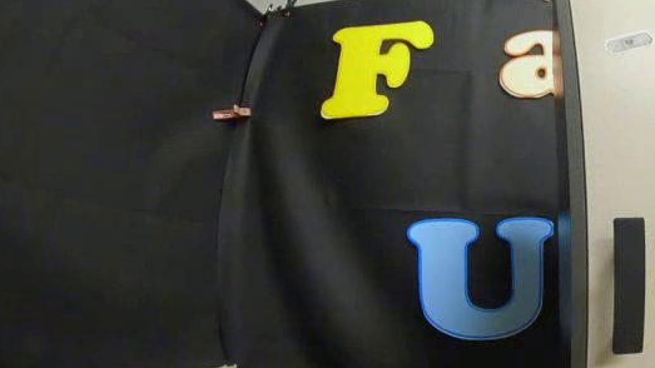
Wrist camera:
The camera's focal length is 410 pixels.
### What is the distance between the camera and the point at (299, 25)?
approx. 45.2 inches

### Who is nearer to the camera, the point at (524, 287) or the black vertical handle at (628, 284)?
the black vertical handle at (628, 284)

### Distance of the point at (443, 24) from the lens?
approx. 38.3 inches

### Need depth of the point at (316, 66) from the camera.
approx. 42.7 inches

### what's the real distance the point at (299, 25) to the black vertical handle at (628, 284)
approx. 45.4 inches

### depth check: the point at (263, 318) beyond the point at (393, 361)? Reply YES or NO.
YES

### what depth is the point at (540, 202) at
approx. 30.1 inches

